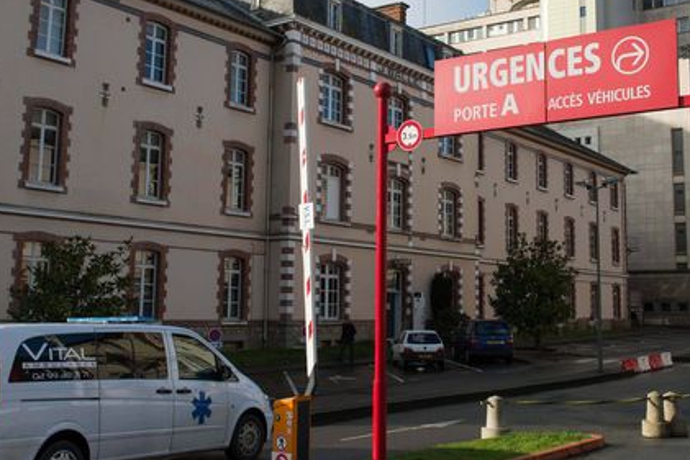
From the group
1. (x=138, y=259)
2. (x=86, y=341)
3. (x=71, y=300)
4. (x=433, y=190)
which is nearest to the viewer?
(x=86, y=341)

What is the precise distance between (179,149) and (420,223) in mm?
13058

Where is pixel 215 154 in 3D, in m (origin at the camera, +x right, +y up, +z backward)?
(-4.51, 2.63, -29.96)

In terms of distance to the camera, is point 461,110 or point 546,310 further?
point 546,310

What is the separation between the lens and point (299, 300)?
3152 centimetres

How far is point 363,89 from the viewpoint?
35.3 metres

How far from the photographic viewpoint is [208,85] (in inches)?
1174

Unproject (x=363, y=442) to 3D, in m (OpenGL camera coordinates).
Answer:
(0.29, -3.35, -13.43)

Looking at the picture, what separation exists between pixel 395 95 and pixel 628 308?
1364 inches

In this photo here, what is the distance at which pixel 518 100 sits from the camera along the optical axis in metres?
8.87

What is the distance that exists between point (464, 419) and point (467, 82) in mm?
9277

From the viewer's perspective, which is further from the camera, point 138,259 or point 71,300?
point 138,259

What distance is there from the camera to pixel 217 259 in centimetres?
2969

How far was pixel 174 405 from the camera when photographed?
10.1 meters

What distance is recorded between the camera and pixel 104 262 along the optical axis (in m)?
17.8

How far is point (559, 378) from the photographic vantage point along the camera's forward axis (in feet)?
83.8

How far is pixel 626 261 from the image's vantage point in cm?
6366

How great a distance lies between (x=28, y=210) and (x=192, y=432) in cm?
1575

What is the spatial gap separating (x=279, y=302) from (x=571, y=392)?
11853mm

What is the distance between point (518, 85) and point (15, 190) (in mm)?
18617

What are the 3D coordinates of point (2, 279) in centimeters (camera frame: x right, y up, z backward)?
(-925, -133, -2342)

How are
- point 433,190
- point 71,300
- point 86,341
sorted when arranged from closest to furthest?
point 86,341 → point 71,300 → point 433,190

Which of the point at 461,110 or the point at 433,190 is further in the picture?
the point at 433,190
